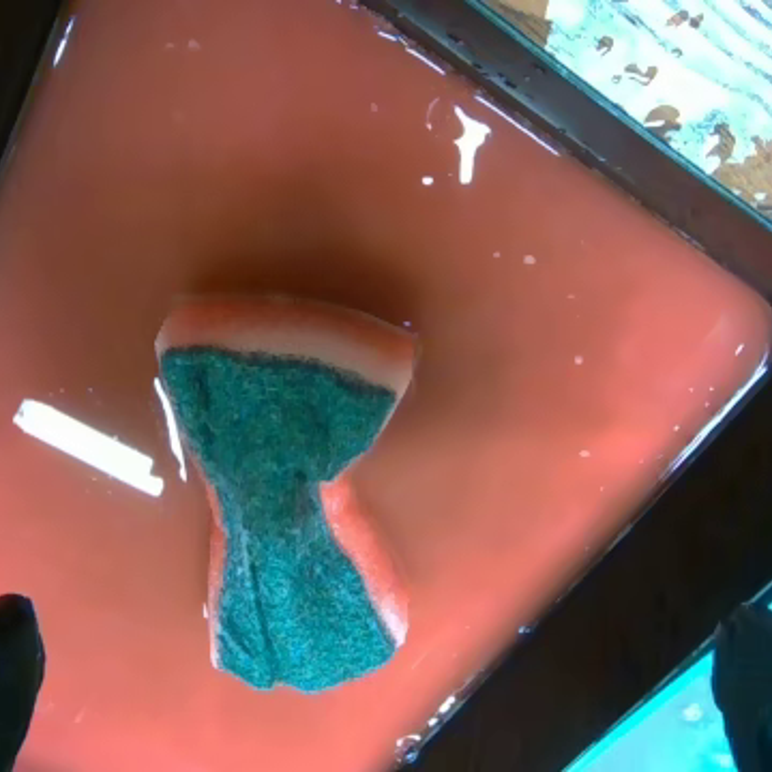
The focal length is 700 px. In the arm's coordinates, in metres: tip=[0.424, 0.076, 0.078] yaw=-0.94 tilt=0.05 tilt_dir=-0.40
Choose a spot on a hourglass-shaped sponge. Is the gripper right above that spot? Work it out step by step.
Hourglass-shaped sponge: pixel (281, 515)
Spot straight below the gripper: (365, 441)
Offset right in the image ≈ -0.018 m
Offset up in the image ≈ -0.019 m
Image right, in the arm's axes = (cos(yaw), sin(yaw)) = (cos(-0.94), sin(-0.94)) = (0.590, -0.808)
Image up, in the arm's axes = (-sin(yaw), cos(yaw)) = (0.808, 0.590)
Move = offset right × image right + offset up × image up = -0.018 × (0.590, -0.808) + (-0.019) × (0.808, 0.590) = (-0.026, 0.003) m
Target = tip + move = (0.424, 0.076) + (-0.026, 0.003) = (0.398, 0.079) m
Length of the move = √((-0.026)² + 0.003²) = 0.026 m
Lined up (within 0.02 m)? 0.026 ≥ 0.02, so no
